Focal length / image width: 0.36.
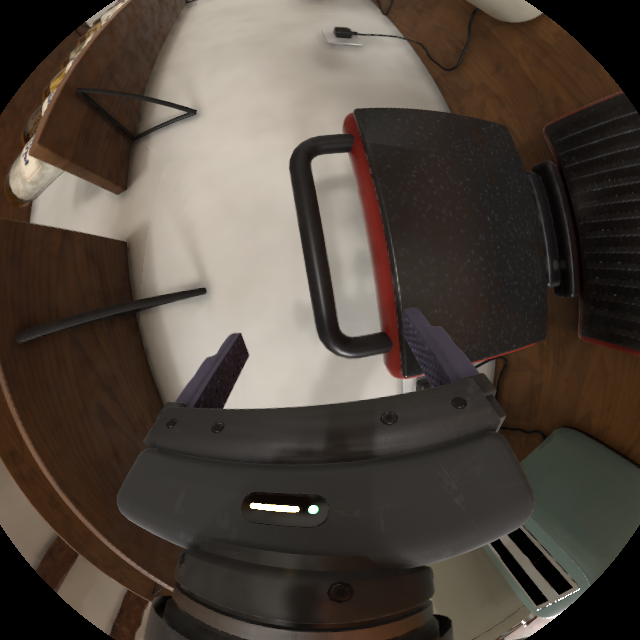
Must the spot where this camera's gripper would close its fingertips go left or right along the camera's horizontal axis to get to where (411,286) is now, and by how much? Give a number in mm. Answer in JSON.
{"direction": "right", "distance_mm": 78}

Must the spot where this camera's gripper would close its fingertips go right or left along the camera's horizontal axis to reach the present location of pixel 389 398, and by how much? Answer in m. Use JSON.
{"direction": "right", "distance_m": 0.019}

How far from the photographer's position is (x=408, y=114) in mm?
154

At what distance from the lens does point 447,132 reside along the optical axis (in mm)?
154

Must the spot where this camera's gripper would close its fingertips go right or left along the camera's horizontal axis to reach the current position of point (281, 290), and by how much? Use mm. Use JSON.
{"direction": "left", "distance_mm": 56}

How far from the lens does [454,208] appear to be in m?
0.17

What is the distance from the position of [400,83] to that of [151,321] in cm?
67.5

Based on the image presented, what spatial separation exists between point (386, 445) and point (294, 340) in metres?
0.29

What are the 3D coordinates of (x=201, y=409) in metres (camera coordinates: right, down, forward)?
(-0.041, 0.031, 0.068)

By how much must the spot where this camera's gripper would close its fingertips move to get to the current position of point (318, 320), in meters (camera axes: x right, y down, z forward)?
(-0.002, -0.009, 0.053)

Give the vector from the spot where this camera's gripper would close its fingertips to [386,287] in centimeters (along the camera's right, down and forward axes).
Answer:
(5.9, -3.9, 4.7)

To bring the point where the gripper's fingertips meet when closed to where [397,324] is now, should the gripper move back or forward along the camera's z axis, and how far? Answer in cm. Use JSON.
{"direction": "forward", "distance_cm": 4.7}

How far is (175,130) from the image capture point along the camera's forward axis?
0.827 ft

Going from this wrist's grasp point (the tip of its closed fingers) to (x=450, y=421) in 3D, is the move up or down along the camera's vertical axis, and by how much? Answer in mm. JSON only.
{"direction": "down", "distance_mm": 17}

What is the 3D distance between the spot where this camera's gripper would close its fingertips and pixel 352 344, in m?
0.07

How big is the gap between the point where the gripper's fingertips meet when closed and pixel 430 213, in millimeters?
145

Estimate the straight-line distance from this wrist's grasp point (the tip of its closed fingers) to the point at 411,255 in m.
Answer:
0.10

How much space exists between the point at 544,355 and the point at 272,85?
0.69 metres

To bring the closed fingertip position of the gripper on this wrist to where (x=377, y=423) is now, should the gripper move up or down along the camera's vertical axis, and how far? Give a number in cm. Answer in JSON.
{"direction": "down", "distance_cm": 1.7}

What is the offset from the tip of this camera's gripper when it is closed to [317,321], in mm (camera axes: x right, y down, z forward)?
(-3, -8, 54)
